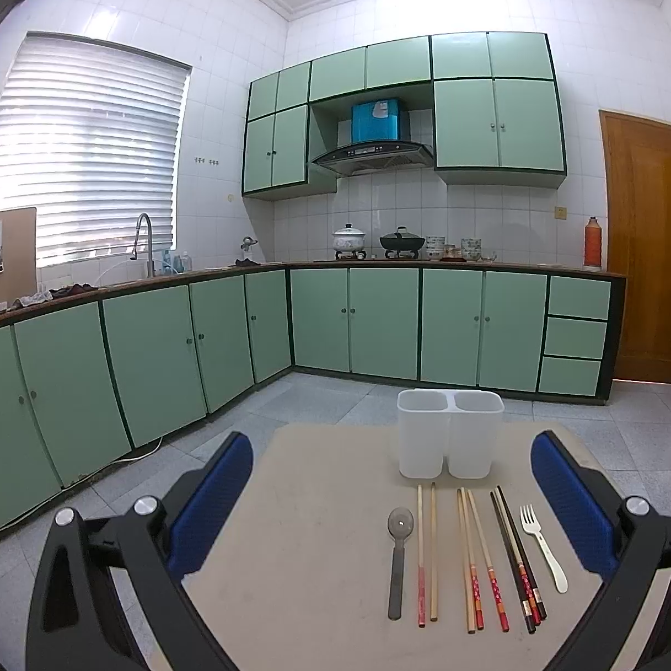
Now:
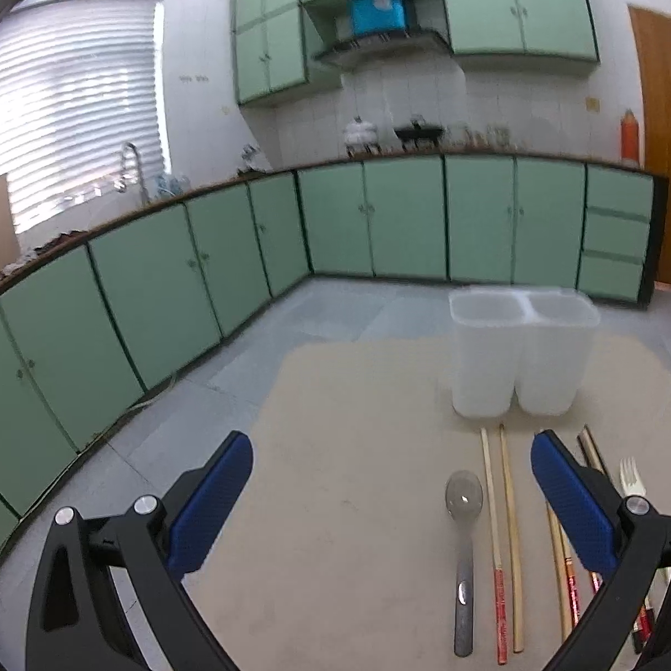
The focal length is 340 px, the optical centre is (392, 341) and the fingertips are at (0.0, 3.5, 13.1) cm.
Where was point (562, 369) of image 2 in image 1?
[478, 445]
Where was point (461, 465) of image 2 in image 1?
[401, 504]
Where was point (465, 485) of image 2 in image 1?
[402, 516]
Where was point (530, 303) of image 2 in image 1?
[453, 397]
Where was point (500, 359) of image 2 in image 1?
[427, 434]
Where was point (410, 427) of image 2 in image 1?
[366, 481]
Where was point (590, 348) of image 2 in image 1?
[499, 430]
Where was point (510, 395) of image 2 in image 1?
[441, 464]
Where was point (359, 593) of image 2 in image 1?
[322, 577]
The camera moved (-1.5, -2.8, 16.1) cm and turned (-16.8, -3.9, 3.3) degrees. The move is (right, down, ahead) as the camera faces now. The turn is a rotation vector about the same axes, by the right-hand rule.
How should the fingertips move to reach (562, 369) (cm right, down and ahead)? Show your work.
Same point in image 1: (478, 445)
Lens distortion: too large to triangulate
Depth ≈ 30.4 cm
Right of the camera ≈ 16.7 cm
Down from the camera ≈ 2.7 cm
Offset = (right, down, depth) - fingertips = (16.7, 2.7, 30.4) - (0.0, 3.5, 13.1) = (16.7, -0.8, 17.3) cm
Between the fingers? no
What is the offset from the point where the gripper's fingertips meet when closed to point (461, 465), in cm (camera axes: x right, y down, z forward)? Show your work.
Same point in image 1: (401, 504)
Lens distortion: too large to triangulate
Depth ≈ 30.6 cm
Right of the camera ≈ 6.6 cm
Down from the camera ≈ 11.8 cm
Offset = (right, down, depth) - fingertips = (6.6, 11.8, 30.6) - (0.0, 3.5, 13.1) = (6.6, 8.3, 17.5) cm
Between the fingers? no
